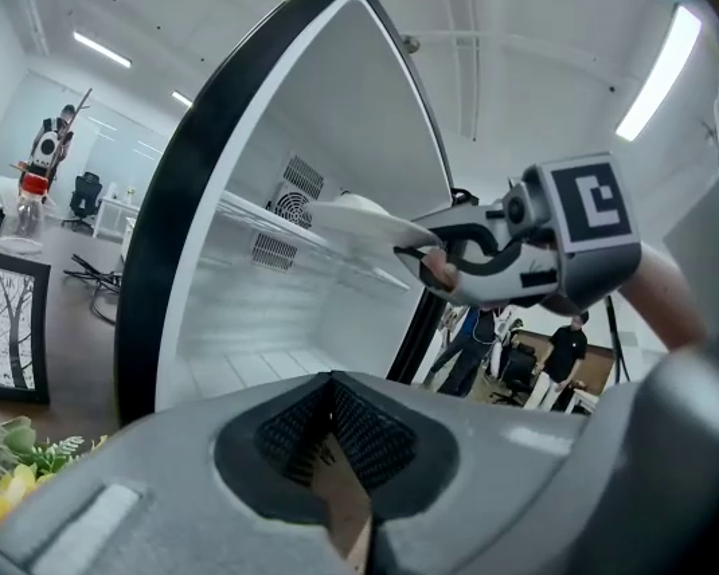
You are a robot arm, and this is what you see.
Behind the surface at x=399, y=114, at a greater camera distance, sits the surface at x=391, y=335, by 199 mm.
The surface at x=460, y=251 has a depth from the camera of 388 mm.
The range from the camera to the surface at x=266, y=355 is 336 mm.
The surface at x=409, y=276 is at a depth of 399 mm.
